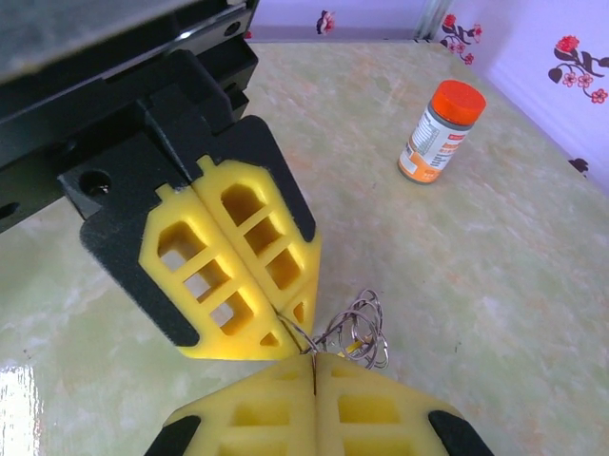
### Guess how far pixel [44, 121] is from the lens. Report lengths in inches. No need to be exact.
3 inches.

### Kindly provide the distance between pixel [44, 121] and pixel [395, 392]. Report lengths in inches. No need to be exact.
3 inches.

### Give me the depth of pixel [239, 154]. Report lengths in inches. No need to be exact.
4 inches.

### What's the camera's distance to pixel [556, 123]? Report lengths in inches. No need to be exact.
23 inches.

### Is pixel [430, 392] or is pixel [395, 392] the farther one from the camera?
Pixel [430, 392].

